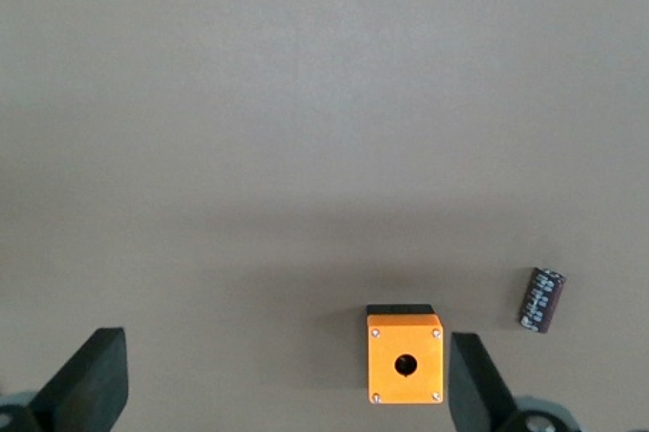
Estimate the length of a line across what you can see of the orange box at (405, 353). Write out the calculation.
Real span ≈ 9.5 cm
Edges: (405, 306), (405, 402)
Span in the image = 402 - 306 = 96 px
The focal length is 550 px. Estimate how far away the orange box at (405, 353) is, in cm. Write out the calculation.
Distance from the camera = focal length * real span / span in the image = 550 * 9.5 / 96 = 54.4 cm
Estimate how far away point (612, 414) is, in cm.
59.9
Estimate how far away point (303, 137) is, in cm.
58.7
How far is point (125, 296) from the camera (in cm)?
60.2
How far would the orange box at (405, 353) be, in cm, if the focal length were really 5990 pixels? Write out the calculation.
Distance from the camera = focal length * real span / span in the image = 5990 * 9.5 / 96 = 592.8 cm
